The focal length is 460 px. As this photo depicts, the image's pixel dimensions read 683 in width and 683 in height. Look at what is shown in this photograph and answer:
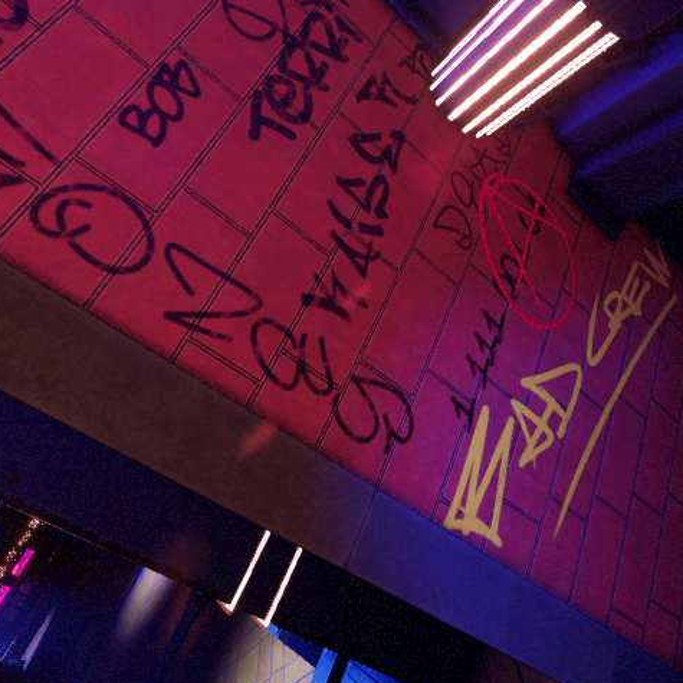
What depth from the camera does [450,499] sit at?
10.6 feet

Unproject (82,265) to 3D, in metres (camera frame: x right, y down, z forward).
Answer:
(-1.34, -0.39, 2.31)

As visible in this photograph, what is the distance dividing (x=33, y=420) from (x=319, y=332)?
2.76 meters

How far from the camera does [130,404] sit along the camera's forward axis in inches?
84.8

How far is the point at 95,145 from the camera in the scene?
8.05ft

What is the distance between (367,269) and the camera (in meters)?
3.22

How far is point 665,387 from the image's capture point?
15.9 feet

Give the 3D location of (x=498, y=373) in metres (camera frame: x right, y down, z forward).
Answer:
(1.22, 0.26, 3.68)

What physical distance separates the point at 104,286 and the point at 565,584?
3916 millimetres

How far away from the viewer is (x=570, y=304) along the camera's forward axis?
14.1 feet

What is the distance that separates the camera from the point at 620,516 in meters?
4.12

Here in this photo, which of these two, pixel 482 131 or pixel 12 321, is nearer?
pixel 12 321

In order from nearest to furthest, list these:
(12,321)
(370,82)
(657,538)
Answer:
(12,321)
(370,82)
(657,538)

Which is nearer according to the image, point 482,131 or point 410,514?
point 410,514

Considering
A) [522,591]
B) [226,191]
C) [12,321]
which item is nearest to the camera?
[12,321]

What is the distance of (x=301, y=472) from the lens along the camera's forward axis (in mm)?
2531

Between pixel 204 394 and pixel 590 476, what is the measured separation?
11.1 feet

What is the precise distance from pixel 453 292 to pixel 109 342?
8.10 ft

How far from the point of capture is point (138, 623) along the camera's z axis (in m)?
16.0

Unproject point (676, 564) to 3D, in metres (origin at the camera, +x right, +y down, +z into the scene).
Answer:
(3.09, 2.08, 4.40)

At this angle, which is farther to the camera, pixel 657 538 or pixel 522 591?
pixel 657 538

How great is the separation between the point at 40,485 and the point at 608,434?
196 inches

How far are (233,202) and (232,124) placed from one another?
0.52 meters
